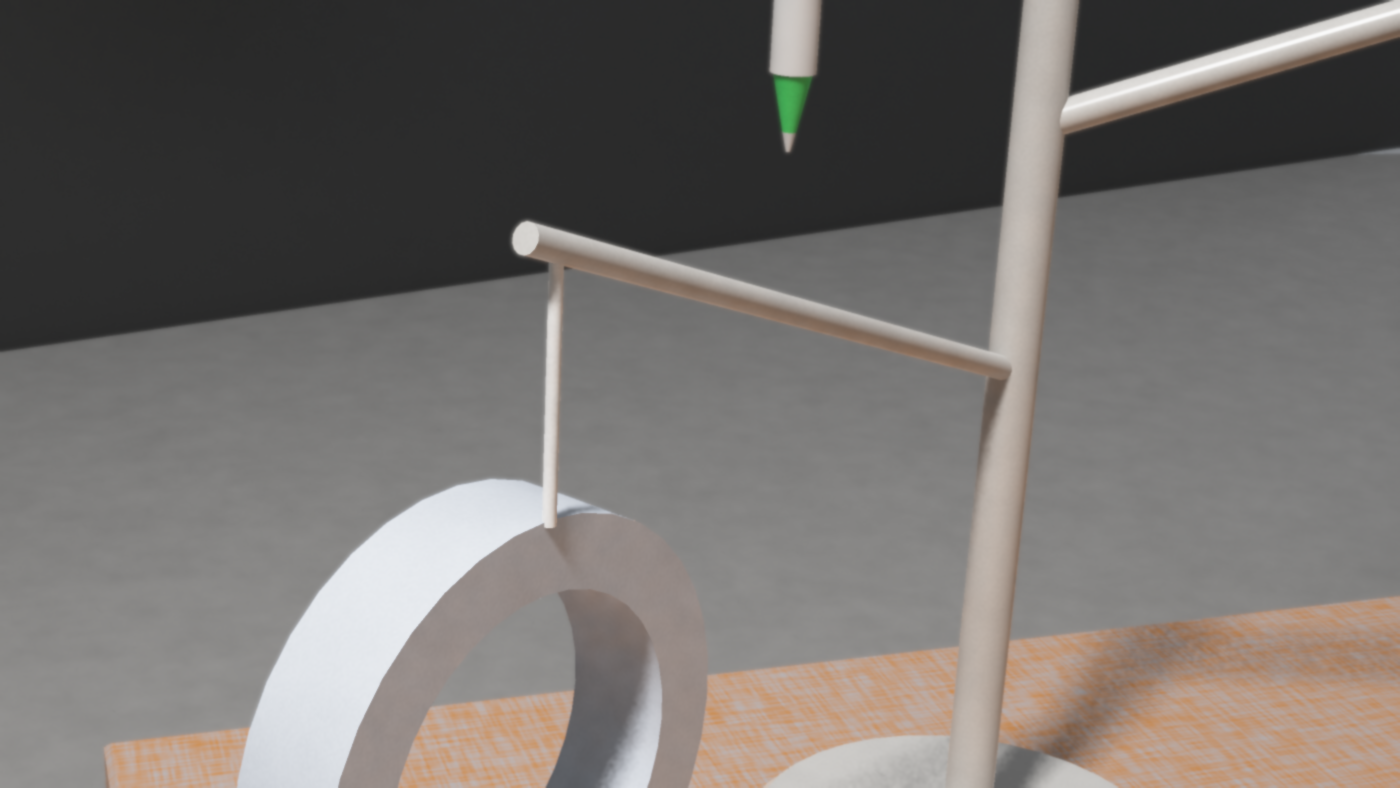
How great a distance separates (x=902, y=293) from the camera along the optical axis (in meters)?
3.942

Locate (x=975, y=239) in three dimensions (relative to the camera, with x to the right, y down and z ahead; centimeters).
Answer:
(58.8, -33.0, 436.8)

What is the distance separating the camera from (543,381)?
3.341 meters

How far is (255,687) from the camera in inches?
90.16

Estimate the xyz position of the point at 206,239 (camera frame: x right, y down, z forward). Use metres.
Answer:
(-0.845, -0.265, 3.508)

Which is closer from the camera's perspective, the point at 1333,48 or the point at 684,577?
the point at 684,577

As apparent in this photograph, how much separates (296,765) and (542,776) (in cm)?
24.1

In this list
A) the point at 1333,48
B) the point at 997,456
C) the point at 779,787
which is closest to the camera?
the point at 1333,48

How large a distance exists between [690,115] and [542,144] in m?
0.347

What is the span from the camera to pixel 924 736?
59.7 centimetres

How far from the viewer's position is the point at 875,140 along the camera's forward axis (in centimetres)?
437.6

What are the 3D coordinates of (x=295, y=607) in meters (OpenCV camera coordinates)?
(-0.492, 0.260, 2.490)

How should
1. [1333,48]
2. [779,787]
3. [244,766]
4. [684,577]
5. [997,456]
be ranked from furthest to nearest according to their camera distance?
1. [779,787]
2. [997,456]
3. [1333,48]
4. [684,577]
5. [244,766]

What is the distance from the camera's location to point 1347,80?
209.23 inches

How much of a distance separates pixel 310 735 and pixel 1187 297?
12.493ft

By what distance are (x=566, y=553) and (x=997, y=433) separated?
0.154m

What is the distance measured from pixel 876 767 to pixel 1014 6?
4.098 metres

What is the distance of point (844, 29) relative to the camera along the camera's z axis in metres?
4.234

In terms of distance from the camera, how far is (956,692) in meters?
0.529

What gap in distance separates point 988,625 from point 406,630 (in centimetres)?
20.4

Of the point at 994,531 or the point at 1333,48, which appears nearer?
the point at 1333,48

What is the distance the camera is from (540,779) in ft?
1.936

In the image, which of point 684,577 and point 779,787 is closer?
point 684,577
